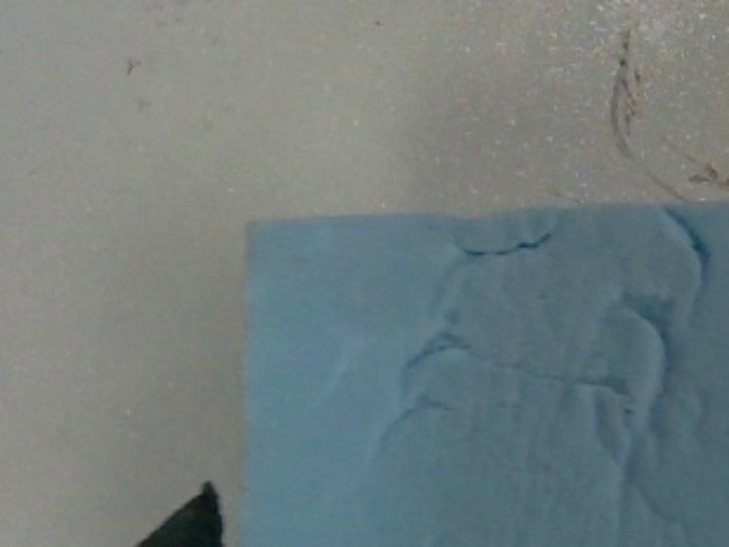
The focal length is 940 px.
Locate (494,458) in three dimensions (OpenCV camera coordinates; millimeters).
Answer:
(10, 14, 72)

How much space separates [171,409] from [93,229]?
3.2cm

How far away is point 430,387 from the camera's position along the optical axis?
0.074m

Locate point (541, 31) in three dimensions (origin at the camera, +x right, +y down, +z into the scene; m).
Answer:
(0.028, -0.038, 0.145)

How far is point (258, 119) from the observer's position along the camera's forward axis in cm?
15.3

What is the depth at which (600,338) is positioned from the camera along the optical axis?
73 mm

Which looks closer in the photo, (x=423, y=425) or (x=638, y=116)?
(x=423, y=425)

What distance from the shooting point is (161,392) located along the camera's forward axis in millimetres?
150

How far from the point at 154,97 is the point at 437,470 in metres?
0.102

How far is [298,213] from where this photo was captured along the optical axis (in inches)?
5.87

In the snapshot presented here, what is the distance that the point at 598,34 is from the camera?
143 mm

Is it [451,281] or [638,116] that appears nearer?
[451,281]

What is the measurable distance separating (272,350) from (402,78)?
0.265 ft

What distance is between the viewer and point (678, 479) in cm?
6.9

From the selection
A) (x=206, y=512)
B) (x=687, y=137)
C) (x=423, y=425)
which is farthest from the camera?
(x=687, y=137)

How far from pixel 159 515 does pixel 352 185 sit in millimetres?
58

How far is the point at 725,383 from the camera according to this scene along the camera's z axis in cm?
7.0

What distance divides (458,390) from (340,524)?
0.014 meters

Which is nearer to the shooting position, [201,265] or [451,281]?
[451,281]

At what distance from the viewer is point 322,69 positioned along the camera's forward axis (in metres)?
0.152

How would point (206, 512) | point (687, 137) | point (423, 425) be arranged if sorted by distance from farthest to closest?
point (687, 137)
point (206, 512)
point (423, 425)

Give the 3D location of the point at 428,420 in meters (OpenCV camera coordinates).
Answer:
(0.005, 0.012, 0.074)
